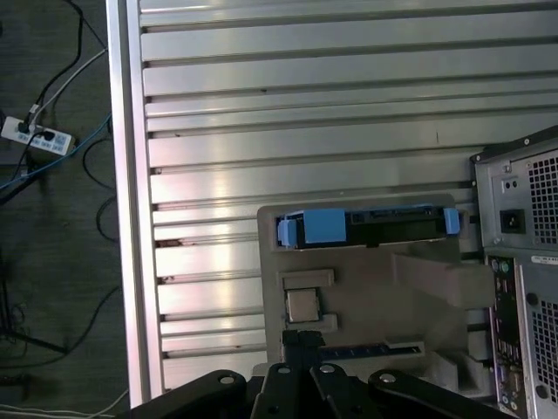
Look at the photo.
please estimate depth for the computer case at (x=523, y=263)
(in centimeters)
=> 31.5
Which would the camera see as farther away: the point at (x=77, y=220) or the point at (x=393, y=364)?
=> point at (x=77, y=220)
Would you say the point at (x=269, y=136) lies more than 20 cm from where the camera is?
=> Yep
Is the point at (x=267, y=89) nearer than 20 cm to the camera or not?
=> Nope
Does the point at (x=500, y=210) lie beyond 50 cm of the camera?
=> Nope
